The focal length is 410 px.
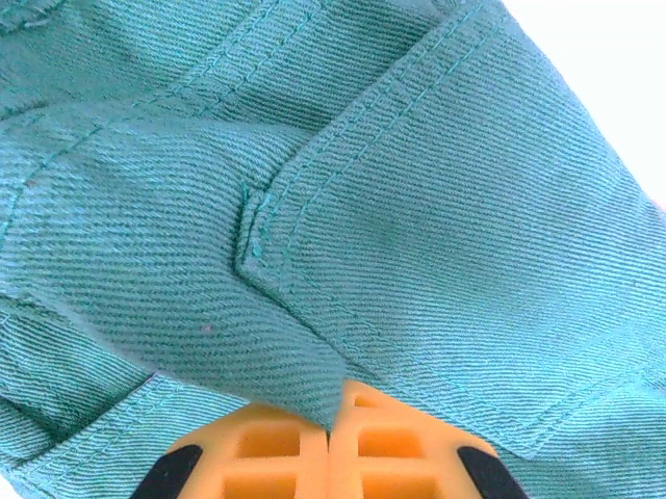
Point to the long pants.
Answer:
[313,208]

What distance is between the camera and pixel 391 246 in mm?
113

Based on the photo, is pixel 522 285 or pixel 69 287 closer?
pixel 69 287

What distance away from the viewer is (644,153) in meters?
0.180

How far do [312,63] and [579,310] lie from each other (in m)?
0.112

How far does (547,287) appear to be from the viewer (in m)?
0.125

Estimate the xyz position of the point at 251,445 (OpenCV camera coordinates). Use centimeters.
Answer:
(-1.3, 3.4, 7.1)

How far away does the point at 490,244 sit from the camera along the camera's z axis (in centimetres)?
11.8

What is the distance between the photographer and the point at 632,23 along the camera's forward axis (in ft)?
0.567

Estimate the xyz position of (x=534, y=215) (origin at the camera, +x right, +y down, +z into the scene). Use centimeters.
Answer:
(6.1, -1.1, 11.9)

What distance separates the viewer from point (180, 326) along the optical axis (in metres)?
0.072

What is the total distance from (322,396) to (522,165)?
8.6 centimetres

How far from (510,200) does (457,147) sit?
0.022m

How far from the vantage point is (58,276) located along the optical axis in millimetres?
68

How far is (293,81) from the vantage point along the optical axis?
4.37 inches

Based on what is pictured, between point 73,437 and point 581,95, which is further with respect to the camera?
point 581,95

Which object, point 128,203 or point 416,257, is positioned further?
point 416,257

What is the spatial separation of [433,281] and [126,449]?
11.0 centimetres
